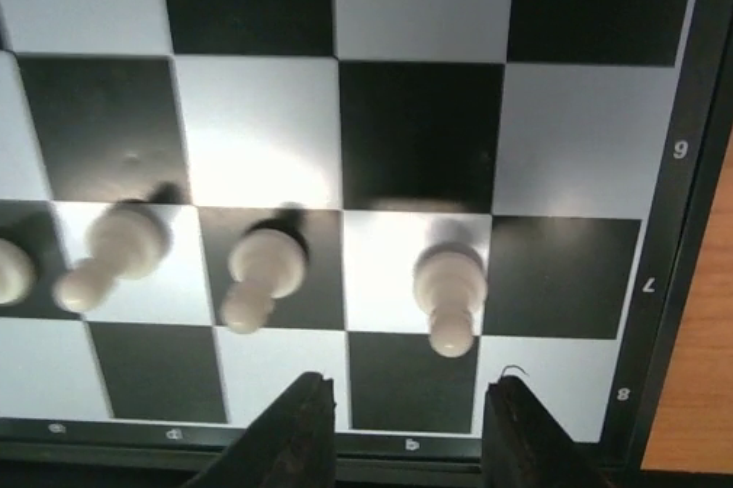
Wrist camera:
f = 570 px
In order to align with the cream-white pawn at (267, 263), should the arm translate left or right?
left
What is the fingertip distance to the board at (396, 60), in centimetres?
roughly 6.2 centimetres
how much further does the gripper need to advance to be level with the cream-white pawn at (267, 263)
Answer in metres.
roughly 0.029 metres
